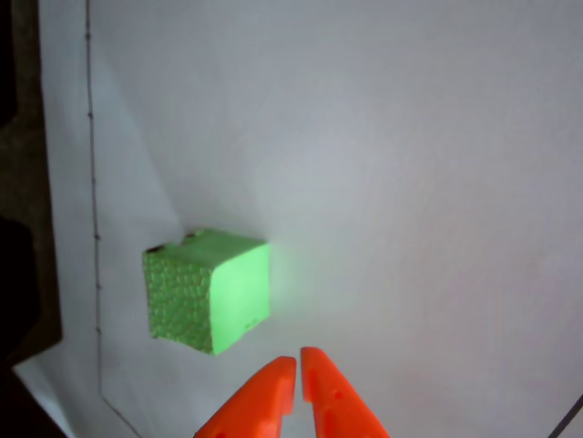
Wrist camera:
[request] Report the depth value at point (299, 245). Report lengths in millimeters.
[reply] 127 millimeters
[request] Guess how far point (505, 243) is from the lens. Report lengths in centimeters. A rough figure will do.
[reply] 9 centimeters
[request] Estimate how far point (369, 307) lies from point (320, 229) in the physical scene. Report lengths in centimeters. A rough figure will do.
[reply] 3 centimeters
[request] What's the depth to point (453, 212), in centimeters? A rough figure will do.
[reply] 9 centimeters
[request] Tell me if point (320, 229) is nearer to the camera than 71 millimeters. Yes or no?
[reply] no
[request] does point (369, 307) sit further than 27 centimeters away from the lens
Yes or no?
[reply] no
